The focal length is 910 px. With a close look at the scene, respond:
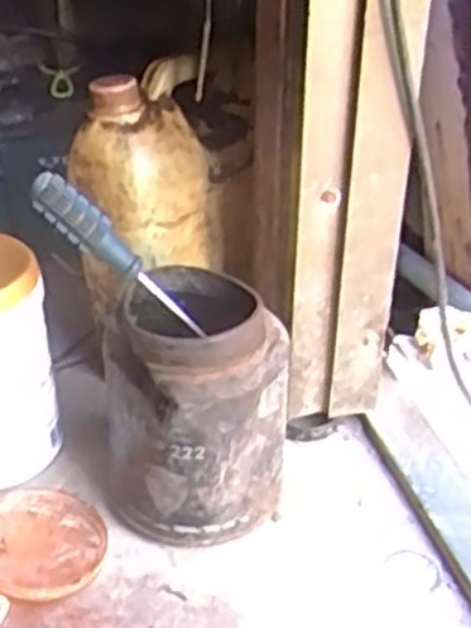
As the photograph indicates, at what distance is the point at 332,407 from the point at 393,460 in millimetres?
68

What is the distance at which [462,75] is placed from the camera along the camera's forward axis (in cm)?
86.8

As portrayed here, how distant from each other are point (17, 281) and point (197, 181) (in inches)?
6.93

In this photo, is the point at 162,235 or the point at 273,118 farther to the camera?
the point at 162,235

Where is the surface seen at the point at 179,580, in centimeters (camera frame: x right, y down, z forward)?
(-4.0, 19.4, 64.3)

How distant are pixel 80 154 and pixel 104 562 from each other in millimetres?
325

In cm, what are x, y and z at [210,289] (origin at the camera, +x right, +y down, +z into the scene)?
(-2.0, -1.7, 69.1)

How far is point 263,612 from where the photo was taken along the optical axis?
0.617 meters

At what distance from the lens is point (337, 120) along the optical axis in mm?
623

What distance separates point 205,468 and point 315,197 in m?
0.208

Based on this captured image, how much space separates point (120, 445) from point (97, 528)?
70 mm

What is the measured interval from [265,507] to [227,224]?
0.851 feet

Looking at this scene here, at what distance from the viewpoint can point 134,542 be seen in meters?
0.672

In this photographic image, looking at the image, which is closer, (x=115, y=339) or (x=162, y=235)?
(x=115, y=339)

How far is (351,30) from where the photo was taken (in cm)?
60.1

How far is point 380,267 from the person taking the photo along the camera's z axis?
0.702 metres

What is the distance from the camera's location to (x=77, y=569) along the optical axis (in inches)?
25.40

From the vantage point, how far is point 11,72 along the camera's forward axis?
112.1 cm

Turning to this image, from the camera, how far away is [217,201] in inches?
30.64

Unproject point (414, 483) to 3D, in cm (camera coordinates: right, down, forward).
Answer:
(13.9, 13.3, 70.4)

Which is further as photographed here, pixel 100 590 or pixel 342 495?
pixel 342 495
